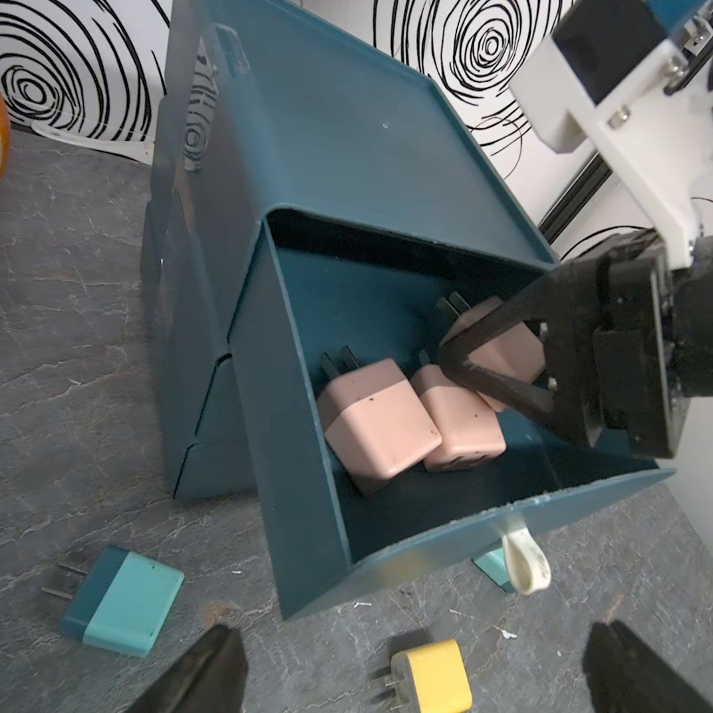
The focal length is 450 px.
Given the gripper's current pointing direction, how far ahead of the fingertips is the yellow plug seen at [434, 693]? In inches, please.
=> roughly 4.4in
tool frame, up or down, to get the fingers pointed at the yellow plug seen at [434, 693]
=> down
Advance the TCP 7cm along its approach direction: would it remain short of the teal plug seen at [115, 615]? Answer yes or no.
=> yes
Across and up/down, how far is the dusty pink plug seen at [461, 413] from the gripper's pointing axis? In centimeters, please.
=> right: 2.3cm and down: 2.0cm
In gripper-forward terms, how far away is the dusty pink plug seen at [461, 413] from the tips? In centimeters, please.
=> roughly 12.7cm
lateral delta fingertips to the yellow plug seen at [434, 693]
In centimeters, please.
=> right: 1.3cm
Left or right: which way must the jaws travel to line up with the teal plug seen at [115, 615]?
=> left
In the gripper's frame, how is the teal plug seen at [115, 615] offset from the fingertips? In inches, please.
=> left: 6.0in, down: 4.4in and forward: 3.6in
